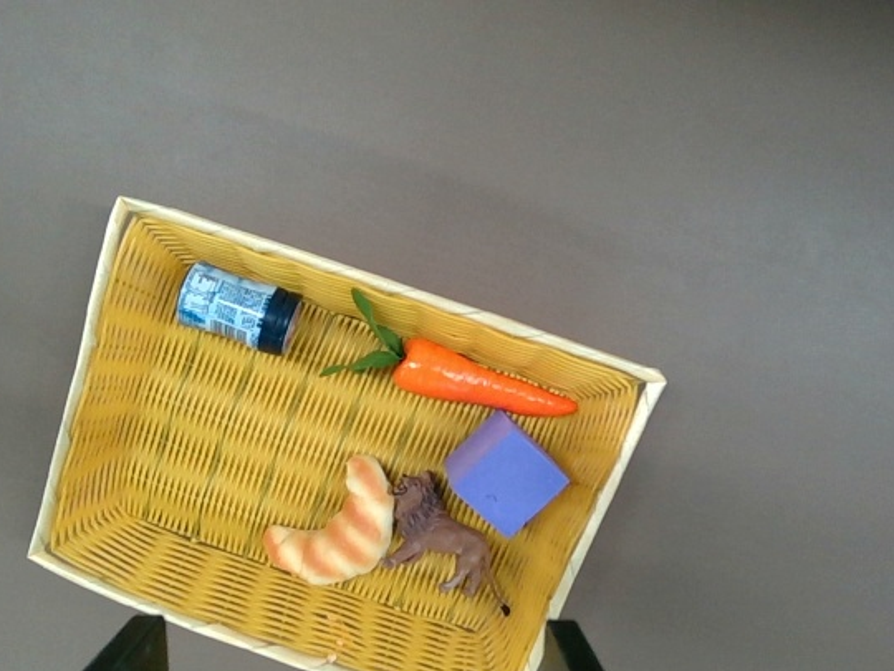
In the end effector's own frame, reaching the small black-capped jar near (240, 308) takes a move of 10.1cm left, 9.0cm up and 29.6cm forward.
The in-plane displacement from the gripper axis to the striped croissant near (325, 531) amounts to 4.8cm left and 8.2cm down.
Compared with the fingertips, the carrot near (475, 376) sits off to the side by 6.6cm right.
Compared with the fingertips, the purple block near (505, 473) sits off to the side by 8.4cm right.
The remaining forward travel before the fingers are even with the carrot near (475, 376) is 31.1cm.
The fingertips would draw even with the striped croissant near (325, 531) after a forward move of 33.2cm.
